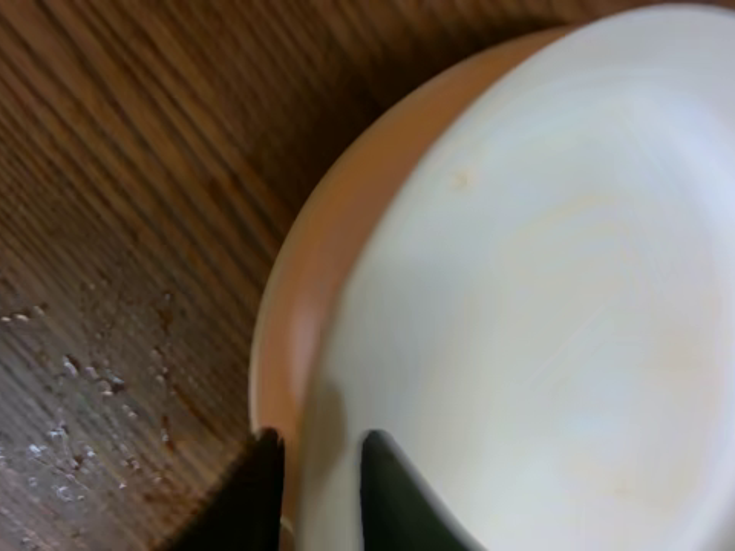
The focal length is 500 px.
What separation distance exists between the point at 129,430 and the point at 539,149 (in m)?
0.149

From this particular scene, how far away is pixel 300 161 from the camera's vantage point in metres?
0.143

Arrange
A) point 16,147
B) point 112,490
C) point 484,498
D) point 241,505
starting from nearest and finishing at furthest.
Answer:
point 241,505, point 16,147, point 112,490, point 484,498

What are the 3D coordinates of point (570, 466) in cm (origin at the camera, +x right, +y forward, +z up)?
(7.2, 18.5, -6.9)

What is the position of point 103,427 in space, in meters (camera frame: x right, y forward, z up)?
(-0.080, 0.143, -0.046)

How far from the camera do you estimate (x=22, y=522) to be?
142mm

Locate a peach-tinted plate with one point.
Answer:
(288, 291)

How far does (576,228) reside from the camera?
0.167m

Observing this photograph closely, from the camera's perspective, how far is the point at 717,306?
0.192 m

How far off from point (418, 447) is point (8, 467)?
12.5cm

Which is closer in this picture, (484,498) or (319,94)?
(319,94)

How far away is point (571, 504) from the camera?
18.4 centimetres

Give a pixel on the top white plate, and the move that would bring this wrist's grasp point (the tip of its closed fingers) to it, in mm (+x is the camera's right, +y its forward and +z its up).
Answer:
(565, 291), offset (75, 77, 29)

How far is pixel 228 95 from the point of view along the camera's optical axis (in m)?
0.135

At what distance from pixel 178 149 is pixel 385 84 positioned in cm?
6.2

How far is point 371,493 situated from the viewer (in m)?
0.078

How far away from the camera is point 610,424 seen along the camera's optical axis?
0.189m
